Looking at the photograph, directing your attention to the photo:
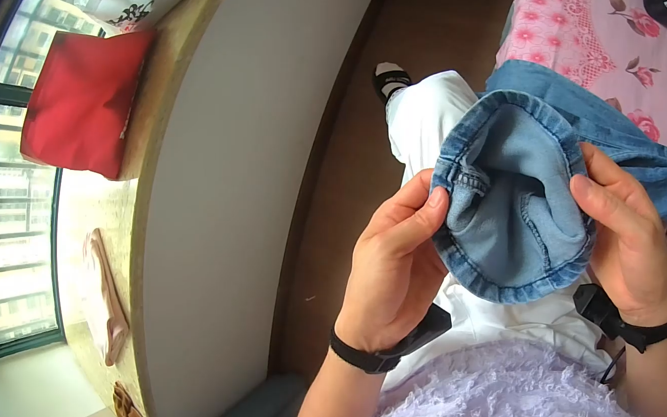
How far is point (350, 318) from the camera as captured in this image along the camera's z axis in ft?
0.729

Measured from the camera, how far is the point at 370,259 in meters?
0.210

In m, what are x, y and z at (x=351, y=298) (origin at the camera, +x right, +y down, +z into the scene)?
(0.012, 0.065, 0.219)

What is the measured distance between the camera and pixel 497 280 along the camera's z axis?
0.220 meters

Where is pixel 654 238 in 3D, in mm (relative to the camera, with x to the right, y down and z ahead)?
(190, 12, 111)

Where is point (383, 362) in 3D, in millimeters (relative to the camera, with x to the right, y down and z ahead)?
(37, 126, 233)

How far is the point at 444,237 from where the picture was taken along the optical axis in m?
0.224

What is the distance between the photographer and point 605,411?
0.134 metres

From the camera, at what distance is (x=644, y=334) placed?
13.2 centimetres

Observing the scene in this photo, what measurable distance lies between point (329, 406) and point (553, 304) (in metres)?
0.275

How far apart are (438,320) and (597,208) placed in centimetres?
17.3

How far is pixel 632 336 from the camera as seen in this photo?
14.4cm

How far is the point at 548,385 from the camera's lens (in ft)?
0.651

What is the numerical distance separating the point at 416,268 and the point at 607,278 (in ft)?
0.516

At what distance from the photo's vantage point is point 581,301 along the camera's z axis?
209 mm

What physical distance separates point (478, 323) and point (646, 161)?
1.225 ft

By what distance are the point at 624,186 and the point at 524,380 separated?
7.67 inches
